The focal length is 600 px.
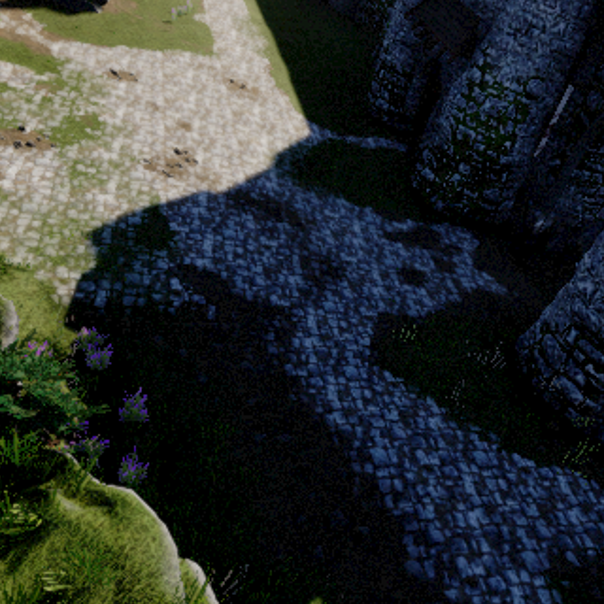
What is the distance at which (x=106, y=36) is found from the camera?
30.0 m

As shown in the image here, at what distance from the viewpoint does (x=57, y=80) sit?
81.1 ft

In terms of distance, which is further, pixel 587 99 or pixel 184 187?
pixel 587 99

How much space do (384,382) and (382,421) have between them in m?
1.52

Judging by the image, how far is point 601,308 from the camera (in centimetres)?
1531

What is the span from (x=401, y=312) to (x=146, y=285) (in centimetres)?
760

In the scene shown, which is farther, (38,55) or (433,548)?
(38,55)

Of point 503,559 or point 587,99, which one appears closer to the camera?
point 503,559

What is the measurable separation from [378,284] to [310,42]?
80.7ft

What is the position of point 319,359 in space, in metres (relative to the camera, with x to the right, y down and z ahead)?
(0.51, 1.58, 15.81)

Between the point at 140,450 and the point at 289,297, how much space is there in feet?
22.8

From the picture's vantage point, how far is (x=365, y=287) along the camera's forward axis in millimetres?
19205

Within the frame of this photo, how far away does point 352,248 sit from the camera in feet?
68.5

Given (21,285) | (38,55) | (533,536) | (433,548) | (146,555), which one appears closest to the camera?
(146,555)

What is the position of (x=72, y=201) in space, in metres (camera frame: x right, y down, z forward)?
(-6.61, -2.83, 18.29)

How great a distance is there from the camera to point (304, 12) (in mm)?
45487

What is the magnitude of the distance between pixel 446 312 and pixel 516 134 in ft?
28.1

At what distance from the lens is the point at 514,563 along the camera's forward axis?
12067mm

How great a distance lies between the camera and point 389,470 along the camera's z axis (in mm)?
13295

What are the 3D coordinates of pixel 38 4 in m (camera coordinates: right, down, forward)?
(-11.69, -13.13, 29.07)

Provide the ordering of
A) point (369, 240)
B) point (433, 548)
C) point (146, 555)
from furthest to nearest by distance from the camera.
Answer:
point (369, 240), point (433, 548), point (146, 555)

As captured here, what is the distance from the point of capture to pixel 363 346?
54.8ft

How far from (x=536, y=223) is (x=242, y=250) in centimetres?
1293
